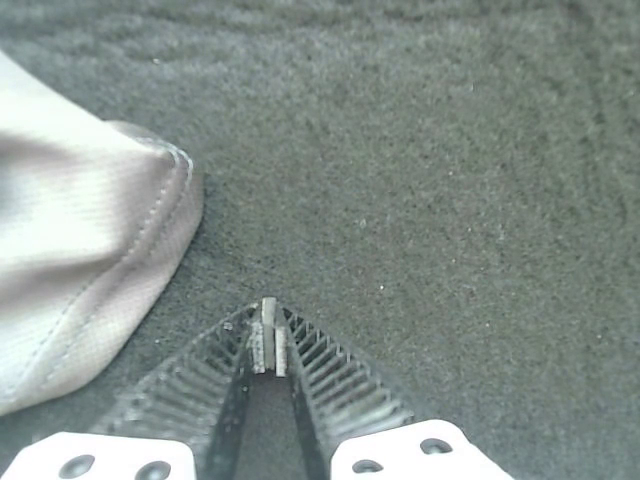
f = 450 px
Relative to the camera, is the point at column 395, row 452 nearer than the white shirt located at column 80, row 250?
yes
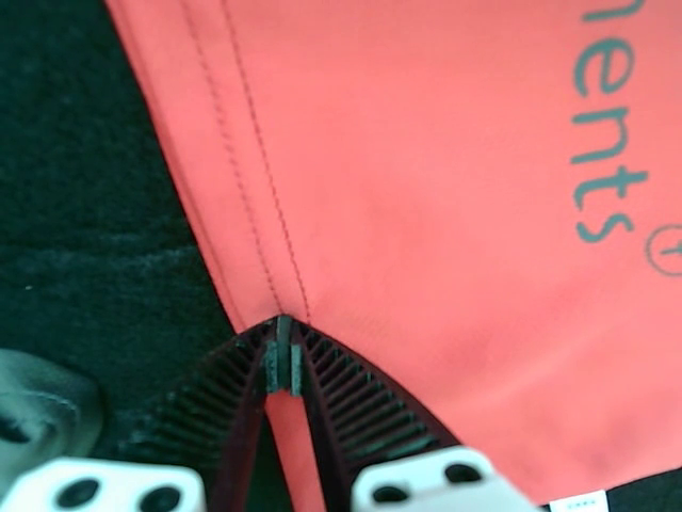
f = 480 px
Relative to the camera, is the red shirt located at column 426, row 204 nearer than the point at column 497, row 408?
yes
